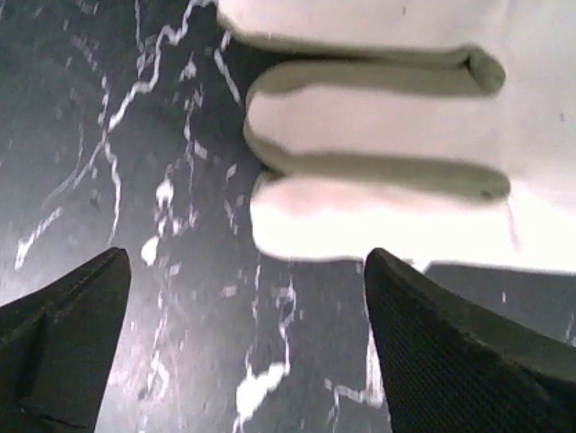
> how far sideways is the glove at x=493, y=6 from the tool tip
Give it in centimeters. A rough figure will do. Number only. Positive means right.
7
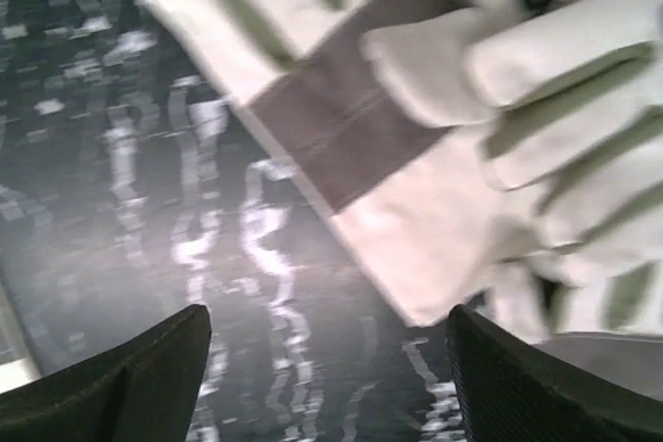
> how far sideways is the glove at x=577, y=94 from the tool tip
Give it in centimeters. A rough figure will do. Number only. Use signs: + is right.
11
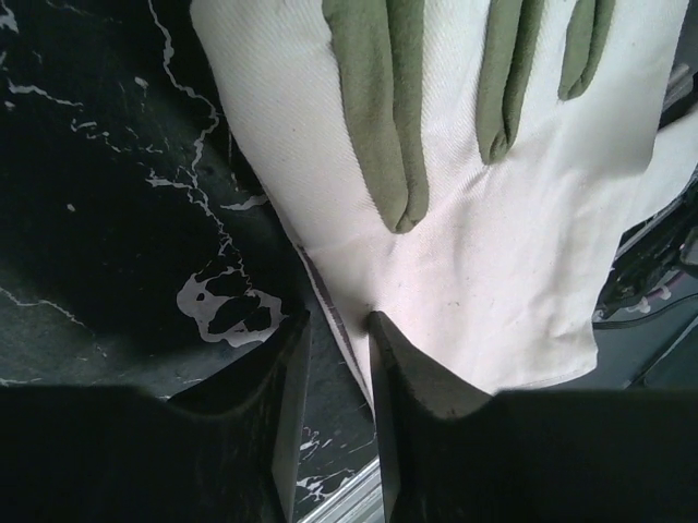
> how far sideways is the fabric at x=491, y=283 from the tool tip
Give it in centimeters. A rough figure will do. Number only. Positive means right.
6
